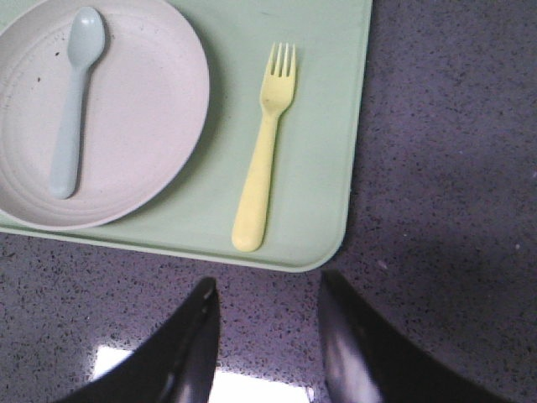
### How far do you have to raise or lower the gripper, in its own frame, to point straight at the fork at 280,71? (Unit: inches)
The up/down move of the end effector in its own frame that lines it up with the fork at 280,71 is 2 inches up.

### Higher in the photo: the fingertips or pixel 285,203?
Pixel 285,203 is higher in the photo.

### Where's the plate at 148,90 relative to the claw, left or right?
That's left.

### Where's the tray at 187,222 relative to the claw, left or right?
That's left.

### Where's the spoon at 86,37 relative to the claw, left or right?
That's left.

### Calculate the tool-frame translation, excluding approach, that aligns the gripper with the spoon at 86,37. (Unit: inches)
Shift 6 inches to the left and 3 inches up.

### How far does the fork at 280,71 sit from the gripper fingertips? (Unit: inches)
The fork at 280,71 is 10 inches away.

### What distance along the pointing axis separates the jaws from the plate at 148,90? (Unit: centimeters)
Looks like 24 centimeters.

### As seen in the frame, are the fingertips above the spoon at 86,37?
No.

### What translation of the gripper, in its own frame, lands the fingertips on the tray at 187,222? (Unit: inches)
The fingertips will meet the tray at 187,222 after a gripper-frame move of 2 inches to the left, 2 inches down and 7 inches forward.

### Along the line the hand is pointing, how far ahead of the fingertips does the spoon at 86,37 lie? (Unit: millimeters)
Roughly 263 millimeters ahead of the tips.

